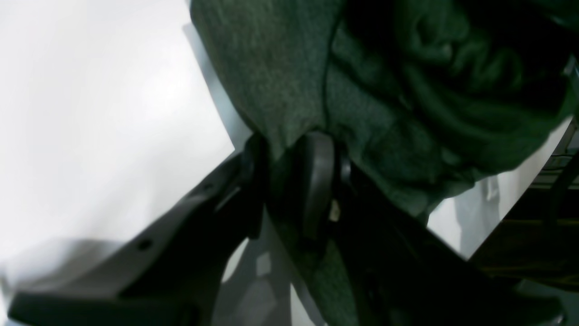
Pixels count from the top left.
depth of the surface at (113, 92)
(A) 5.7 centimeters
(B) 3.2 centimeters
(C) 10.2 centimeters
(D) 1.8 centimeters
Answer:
(C)
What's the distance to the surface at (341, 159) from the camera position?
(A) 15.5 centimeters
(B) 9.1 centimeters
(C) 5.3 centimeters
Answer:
(B)
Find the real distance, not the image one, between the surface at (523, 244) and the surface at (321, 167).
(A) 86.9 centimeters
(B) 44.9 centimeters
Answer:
(A)
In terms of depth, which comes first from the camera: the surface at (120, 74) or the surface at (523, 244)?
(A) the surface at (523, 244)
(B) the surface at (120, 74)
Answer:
(B)
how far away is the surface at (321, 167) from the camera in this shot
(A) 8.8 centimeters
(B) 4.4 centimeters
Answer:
(A)
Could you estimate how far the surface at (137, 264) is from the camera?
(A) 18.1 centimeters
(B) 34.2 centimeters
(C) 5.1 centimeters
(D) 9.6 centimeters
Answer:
(C)
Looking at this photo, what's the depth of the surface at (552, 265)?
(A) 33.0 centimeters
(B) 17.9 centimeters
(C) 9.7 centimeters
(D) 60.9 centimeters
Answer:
(D)
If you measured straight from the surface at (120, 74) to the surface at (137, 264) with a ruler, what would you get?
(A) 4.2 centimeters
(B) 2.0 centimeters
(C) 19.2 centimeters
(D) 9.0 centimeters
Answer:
(D)
